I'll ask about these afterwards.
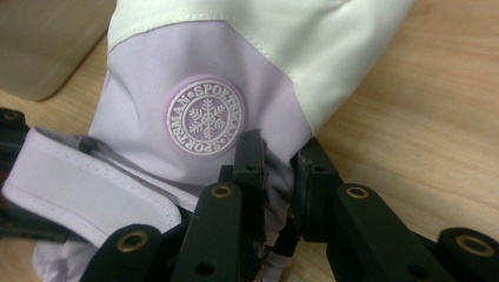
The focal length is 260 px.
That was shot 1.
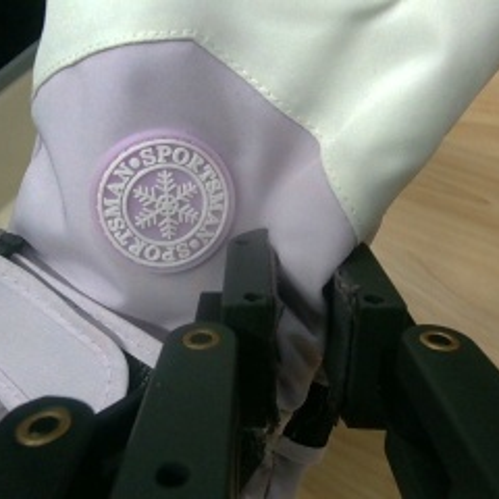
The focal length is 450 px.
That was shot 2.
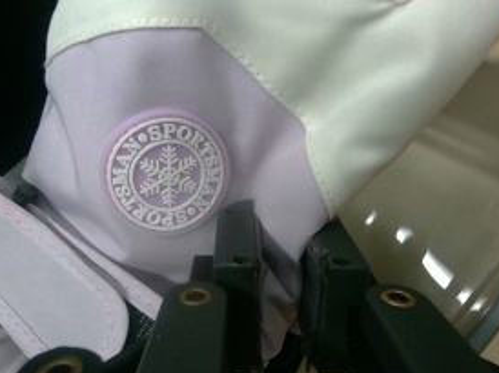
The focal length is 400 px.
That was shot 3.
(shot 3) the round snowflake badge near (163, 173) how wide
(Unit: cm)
3 cm.
